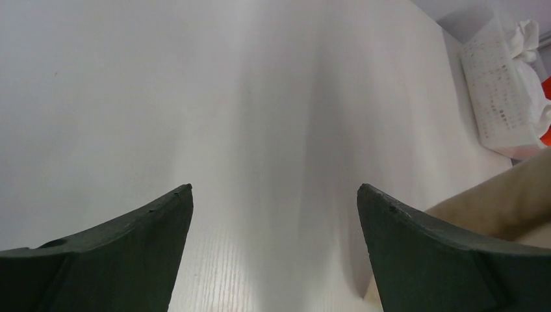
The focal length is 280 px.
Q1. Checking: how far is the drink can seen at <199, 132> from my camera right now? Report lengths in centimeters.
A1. There isn't a drink can in this view.

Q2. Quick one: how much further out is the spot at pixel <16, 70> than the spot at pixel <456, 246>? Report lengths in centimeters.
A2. The depth gap between the spot at pixel <456, 246> and the farther spot at pixel <16, 70> is 13.8 cm.

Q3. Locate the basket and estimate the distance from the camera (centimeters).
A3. <500, 97>, 60.5 cm

